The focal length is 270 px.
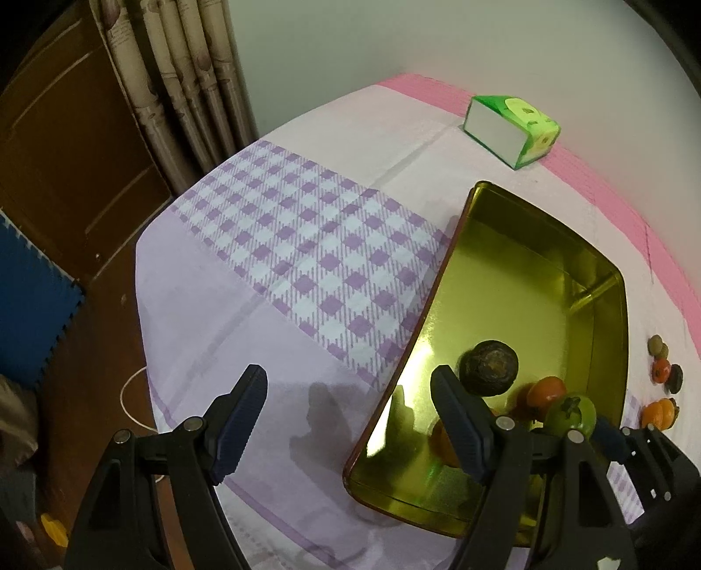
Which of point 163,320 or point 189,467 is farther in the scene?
point 163,320

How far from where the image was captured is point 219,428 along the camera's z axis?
0.232 feet

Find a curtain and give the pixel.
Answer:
(184, 79)

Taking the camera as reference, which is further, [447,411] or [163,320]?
[163,320]

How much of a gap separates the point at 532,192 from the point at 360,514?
363mm

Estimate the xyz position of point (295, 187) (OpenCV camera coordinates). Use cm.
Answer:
(-5.2, -10.7, 24.2)

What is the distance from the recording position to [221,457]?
0.214 ft

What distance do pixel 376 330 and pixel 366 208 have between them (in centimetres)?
11.1

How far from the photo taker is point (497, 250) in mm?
211

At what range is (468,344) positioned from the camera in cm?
17.7

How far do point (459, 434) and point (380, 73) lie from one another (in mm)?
686

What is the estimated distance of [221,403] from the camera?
0.08m

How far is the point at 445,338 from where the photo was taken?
7.05 inches

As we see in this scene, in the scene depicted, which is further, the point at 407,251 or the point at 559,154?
the point at 559,154

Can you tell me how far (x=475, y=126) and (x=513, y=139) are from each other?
5.9 centimetres

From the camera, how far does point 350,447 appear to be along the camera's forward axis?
5.92 inches

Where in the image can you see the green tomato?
[571, 415]

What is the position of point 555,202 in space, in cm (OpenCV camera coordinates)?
(25.9, -12.0, 25.0)

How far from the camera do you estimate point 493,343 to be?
0.16 metres
